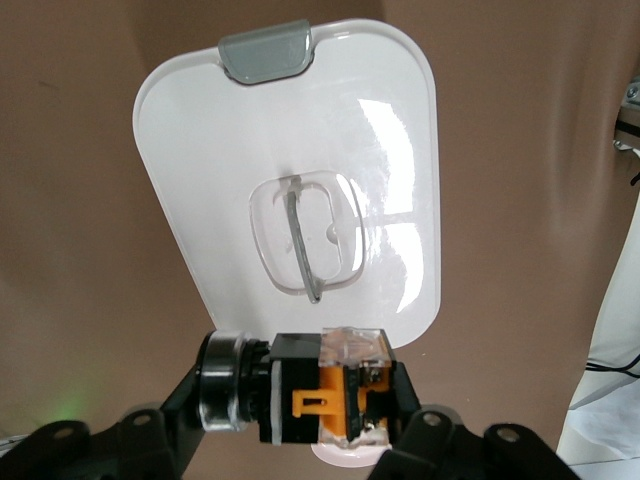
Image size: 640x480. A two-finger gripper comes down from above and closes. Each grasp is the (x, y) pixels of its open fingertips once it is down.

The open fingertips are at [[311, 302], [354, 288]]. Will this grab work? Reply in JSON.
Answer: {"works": false, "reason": "slips"}

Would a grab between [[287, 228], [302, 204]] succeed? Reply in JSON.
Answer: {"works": false, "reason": "finger_hits_object"}

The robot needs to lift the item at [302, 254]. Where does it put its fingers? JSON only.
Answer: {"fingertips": [[285, 246], [319, 240]]}

